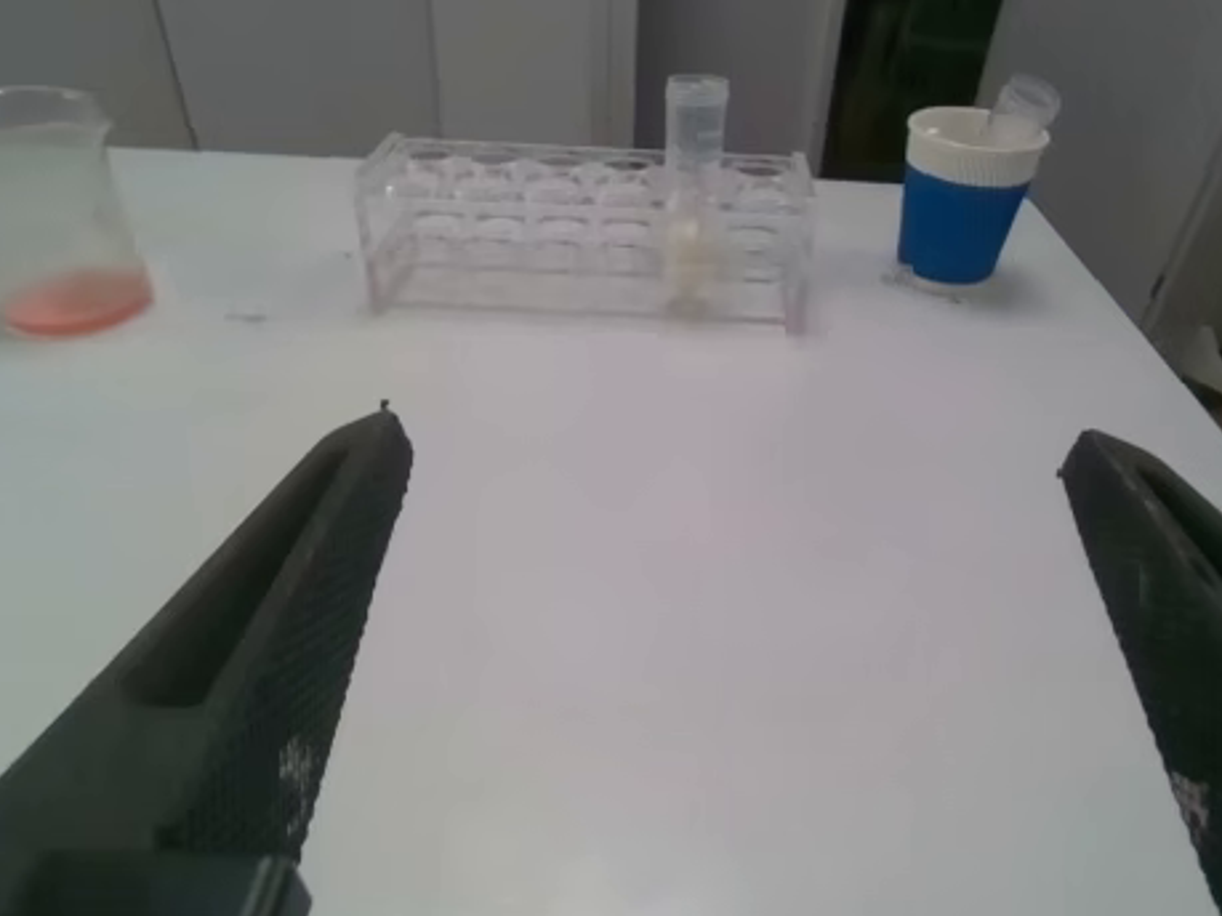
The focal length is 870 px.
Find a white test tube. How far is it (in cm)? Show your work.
Pixel: (693, 182)
Opposite edges: (692, 315), (697, 76)
Apparent size = √((697 − 692)² + (315 − 76)²) = 239 px
Actual size ≈ 12.1 cm
Depth = focal length × actual size / apparent size = 870 × 12.1 / 239 = 44.0 cm
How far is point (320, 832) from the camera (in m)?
0.240
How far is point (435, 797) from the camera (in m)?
0.249
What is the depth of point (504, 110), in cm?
119.9
